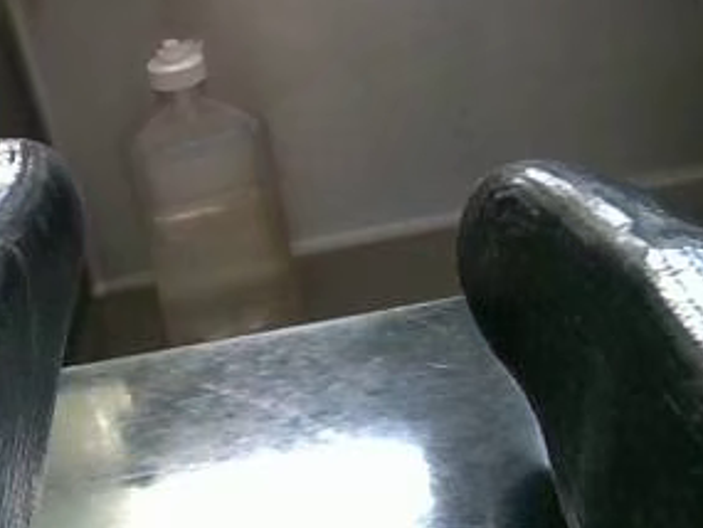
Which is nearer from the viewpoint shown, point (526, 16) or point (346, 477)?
point (346, 477)

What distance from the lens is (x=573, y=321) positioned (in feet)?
0.29

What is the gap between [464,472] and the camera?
11.1cm

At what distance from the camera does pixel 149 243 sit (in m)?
0.52

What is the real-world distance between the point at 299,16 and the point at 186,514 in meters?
0.46

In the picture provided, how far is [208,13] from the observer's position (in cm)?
53.5

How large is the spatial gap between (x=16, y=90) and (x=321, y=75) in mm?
171

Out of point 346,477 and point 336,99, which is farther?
point 336,99

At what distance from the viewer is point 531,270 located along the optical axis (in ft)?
0.32

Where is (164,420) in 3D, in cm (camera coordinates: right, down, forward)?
(-2.3, 1.9, 12.5)

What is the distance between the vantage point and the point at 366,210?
0.61m

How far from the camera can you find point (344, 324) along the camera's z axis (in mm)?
136

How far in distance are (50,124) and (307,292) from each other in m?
0.18

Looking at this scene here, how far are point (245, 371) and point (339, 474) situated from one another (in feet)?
0.08

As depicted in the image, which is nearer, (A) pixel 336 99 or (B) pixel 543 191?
(B) pixel 543 191

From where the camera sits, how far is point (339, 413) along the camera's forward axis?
0.12m

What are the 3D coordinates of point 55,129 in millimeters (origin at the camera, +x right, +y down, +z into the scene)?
(-169, -76, 551)

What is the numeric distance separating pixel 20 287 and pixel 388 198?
1.742ft

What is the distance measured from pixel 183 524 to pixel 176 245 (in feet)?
1.36

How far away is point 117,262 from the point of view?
59.4cm

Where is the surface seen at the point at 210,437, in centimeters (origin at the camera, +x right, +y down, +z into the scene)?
(-1.7, 2.1, 12.1)
